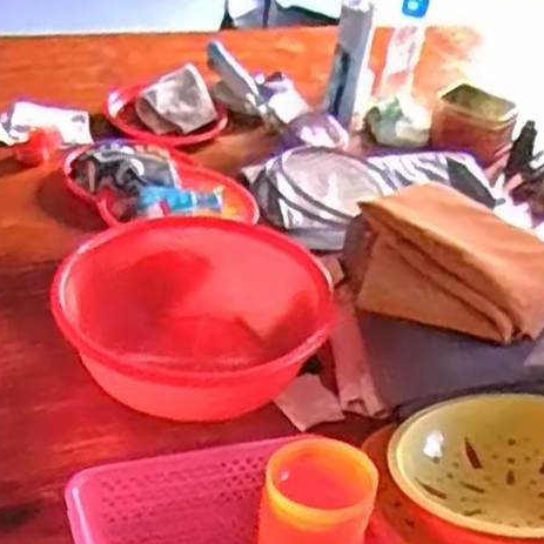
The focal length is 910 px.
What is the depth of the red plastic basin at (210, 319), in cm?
119.5
